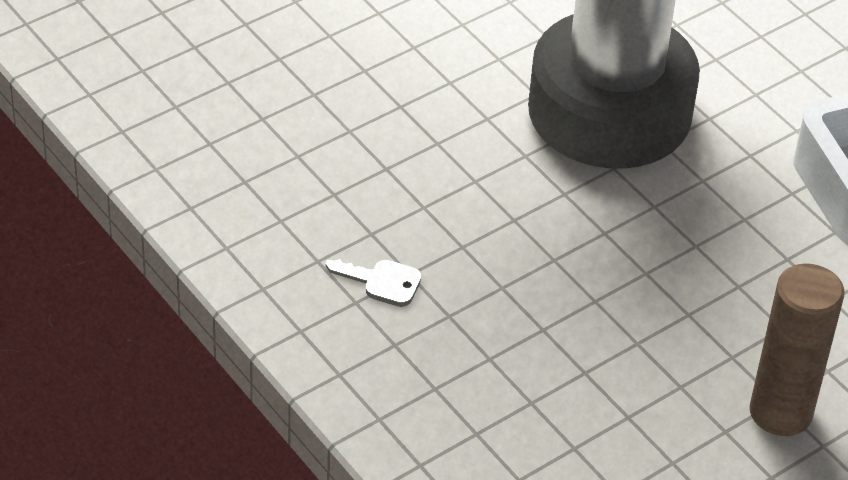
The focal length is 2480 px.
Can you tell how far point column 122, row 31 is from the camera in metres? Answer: Approx. 1.119 m
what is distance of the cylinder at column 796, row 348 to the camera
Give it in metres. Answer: Approx. 0.939 m
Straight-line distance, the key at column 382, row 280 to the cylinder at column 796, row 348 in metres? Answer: Approx. 0.180 m
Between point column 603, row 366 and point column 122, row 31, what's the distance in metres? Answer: Approx. 0.280 m
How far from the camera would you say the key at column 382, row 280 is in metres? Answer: Approx. 1.021 m
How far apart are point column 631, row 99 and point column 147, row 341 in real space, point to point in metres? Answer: Approx. 1.154 m
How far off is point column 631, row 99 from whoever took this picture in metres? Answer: Approx. 1.054 m
